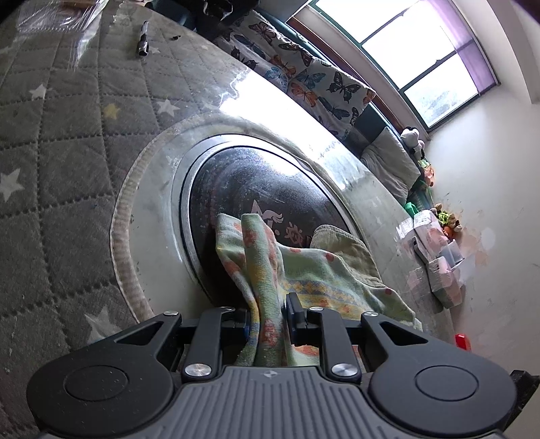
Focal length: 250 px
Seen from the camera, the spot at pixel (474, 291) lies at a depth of 141.9 cm.
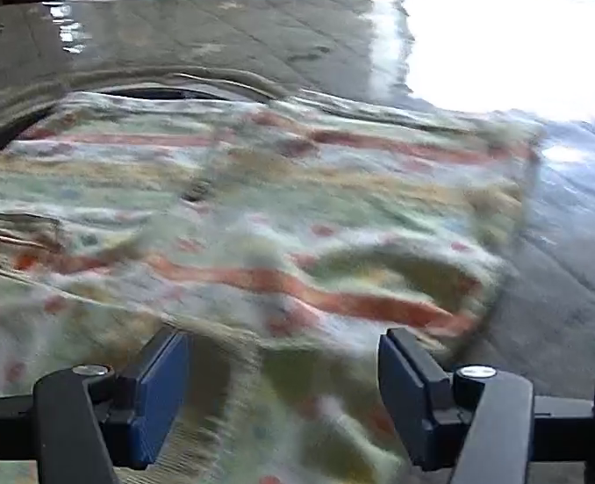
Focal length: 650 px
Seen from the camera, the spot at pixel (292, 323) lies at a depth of 25.6 cm.
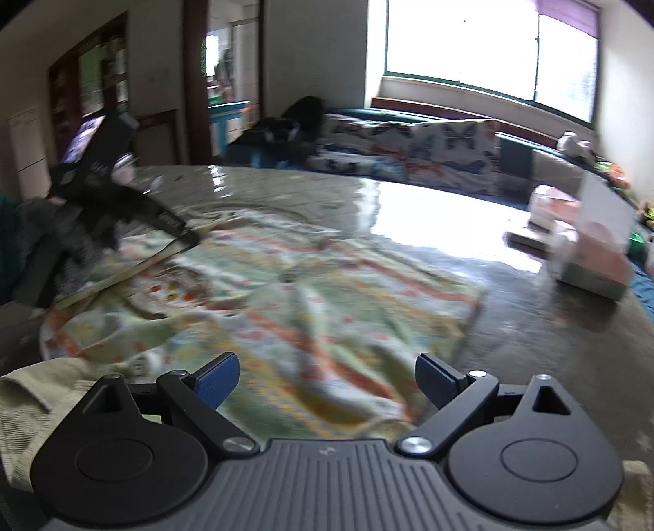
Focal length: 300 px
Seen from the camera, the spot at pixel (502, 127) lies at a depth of 178.7 cm.
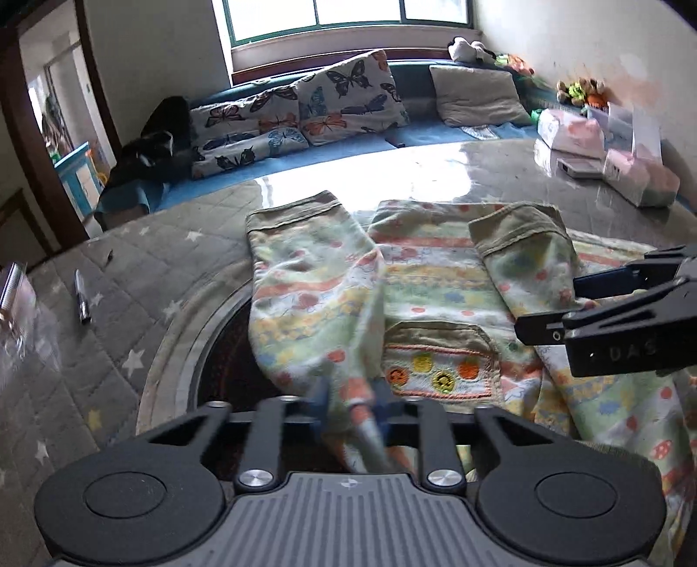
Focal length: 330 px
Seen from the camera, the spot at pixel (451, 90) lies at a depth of 155.1 cm.
